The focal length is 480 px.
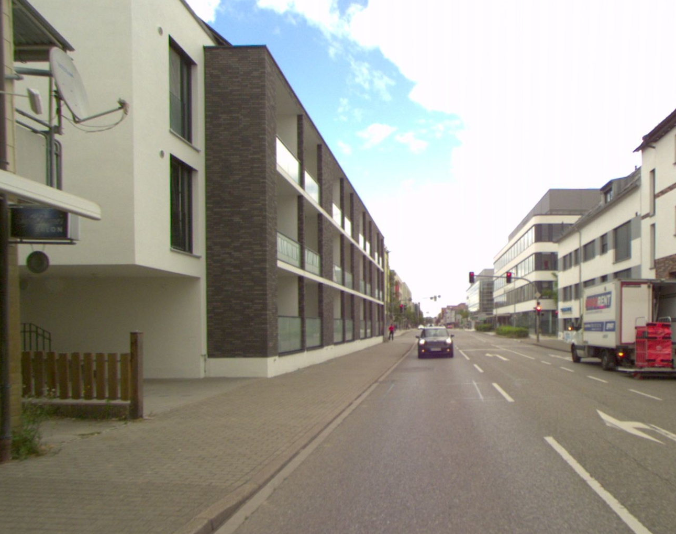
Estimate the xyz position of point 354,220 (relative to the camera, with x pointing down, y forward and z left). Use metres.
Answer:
(-2.58, 28.43, -1.27)

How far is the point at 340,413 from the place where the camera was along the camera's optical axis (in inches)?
354

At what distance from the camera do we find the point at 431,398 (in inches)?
408

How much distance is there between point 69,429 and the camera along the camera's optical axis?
811 centimetres

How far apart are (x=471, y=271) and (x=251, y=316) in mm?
28709

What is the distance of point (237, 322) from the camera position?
14127 millimetres

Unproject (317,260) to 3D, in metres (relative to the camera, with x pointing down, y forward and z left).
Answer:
(-0.18, 19.87, 0.62)

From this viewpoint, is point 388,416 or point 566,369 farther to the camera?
point 566,369

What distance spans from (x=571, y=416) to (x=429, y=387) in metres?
4.96

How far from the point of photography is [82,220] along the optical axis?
5470 mm

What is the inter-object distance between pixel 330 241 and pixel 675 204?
48.6 ft

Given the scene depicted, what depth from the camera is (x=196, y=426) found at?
323 inches

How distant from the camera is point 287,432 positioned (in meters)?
7.67

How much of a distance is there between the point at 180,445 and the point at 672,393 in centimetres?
1026

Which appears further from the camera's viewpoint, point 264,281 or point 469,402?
point 264,281

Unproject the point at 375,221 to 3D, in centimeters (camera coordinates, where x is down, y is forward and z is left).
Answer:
(-335, 3683, -319)

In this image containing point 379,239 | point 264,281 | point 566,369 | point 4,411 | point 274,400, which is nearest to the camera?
point 4,411

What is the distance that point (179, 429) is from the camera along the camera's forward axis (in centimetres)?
803

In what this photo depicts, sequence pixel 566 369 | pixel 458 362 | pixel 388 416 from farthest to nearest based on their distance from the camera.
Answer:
1. pixel 458 362
2. pixel 566 369
3. pixel 388 416

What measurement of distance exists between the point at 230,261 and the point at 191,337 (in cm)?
235

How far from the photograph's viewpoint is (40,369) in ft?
27.4

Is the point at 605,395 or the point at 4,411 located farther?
the point at 605,395

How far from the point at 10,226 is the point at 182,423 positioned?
402cm
